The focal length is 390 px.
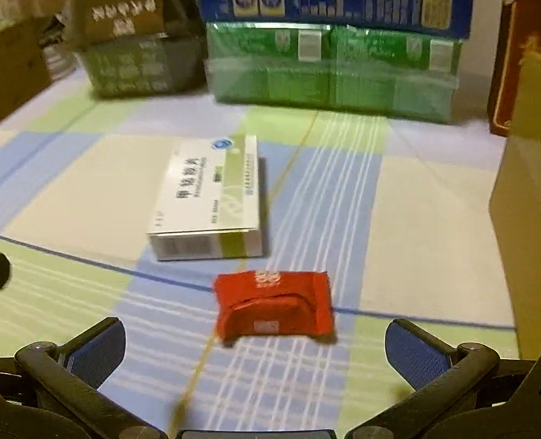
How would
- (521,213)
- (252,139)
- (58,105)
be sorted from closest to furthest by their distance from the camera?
(521,213) < (252,139) < (58,105)

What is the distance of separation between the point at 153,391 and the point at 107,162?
24.8 cm

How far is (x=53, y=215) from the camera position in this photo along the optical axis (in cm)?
30.2

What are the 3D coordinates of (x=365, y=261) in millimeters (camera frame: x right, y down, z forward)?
(61, 26, 252)

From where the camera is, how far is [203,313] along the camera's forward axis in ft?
0.74

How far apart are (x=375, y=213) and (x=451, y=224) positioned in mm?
58

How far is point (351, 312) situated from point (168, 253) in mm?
121

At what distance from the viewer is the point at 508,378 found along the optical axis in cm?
7.5

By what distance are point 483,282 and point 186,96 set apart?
39.1 cm

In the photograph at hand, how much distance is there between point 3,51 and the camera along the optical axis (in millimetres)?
932

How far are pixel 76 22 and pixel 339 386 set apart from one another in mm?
474

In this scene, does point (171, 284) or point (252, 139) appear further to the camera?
point (252, 139)

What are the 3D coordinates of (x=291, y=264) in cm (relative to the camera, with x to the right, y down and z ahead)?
(1.3, 2.9, 25.2)

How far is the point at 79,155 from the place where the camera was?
37.7 centimetres

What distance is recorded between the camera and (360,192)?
306 mm

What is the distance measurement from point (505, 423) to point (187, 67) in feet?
1.57

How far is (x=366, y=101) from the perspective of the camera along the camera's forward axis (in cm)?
39.4

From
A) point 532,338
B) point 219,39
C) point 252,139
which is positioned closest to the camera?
point 532,338

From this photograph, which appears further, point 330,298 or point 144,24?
point 144,24

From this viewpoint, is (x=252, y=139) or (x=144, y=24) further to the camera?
(x=144, y=24)

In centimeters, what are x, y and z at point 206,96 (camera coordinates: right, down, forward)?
(-7.6, -14.9, 46.4)

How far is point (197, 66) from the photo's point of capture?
46.0 centimetres

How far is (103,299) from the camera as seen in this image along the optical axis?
23.5 cm
